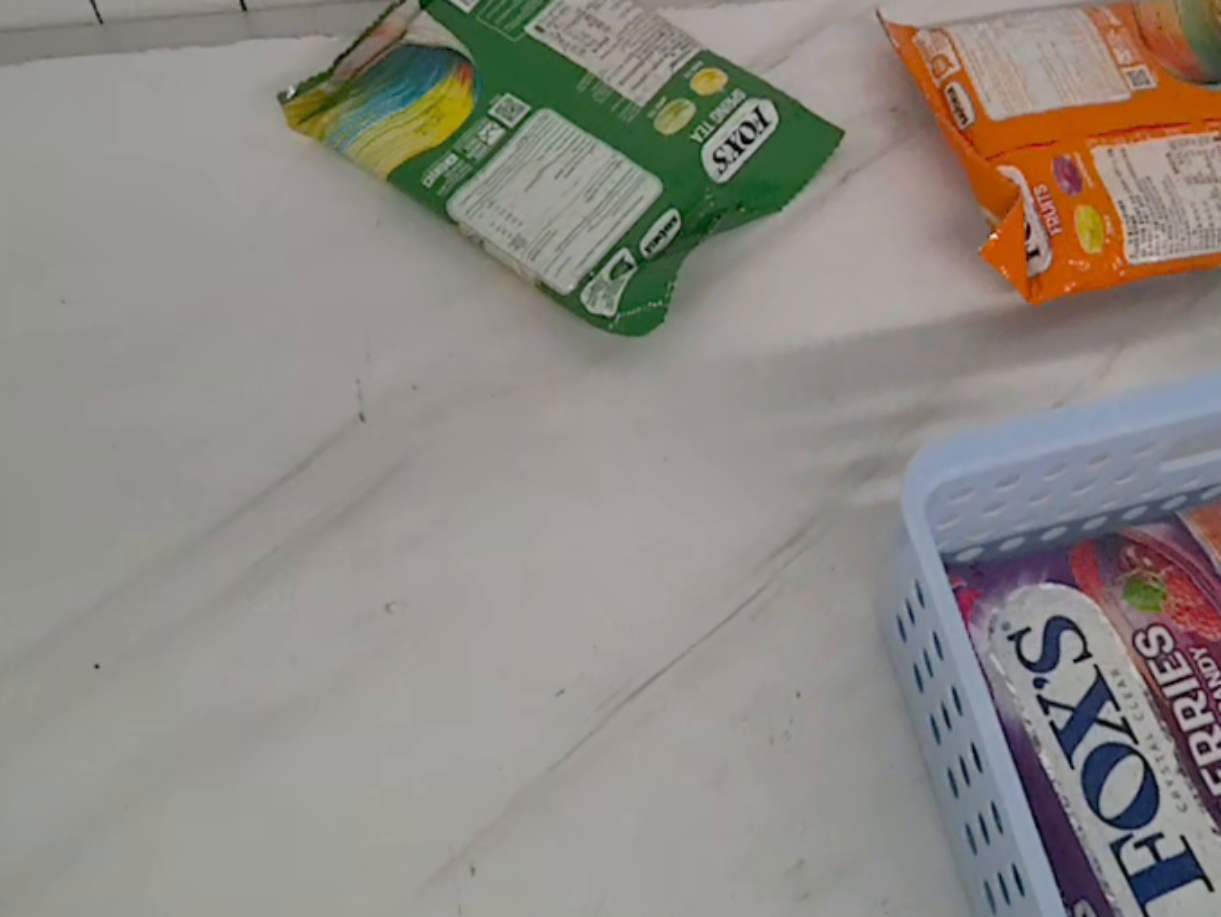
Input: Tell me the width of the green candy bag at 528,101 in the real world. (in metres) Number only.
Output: 0.157
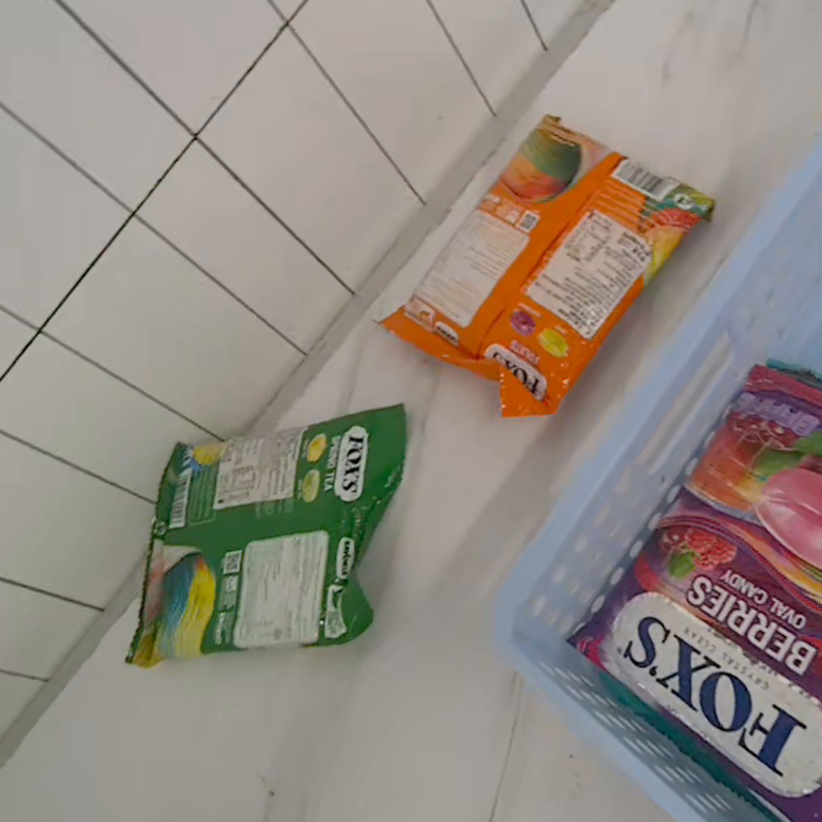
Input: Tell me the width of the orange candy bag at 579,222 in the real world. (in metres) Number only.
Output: 0.142
